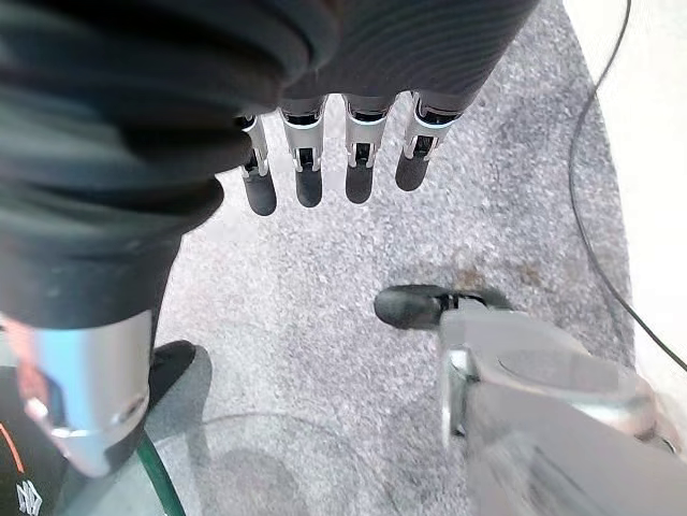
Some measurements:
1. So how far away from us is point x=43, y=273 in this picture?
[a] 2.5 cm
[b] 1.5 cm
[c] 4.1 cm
c
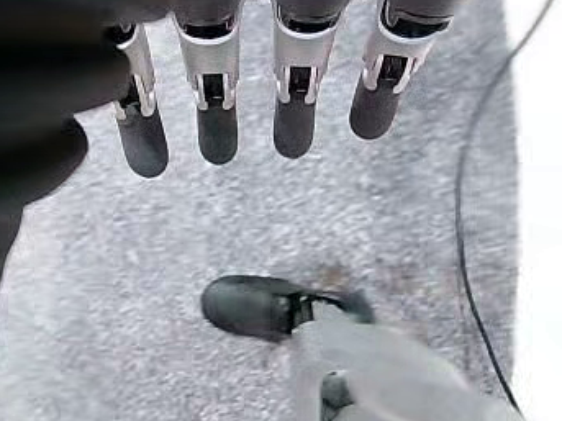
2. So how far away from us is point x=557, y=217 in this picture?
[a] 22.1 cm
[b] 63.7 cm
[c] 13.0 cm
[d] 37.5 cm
b
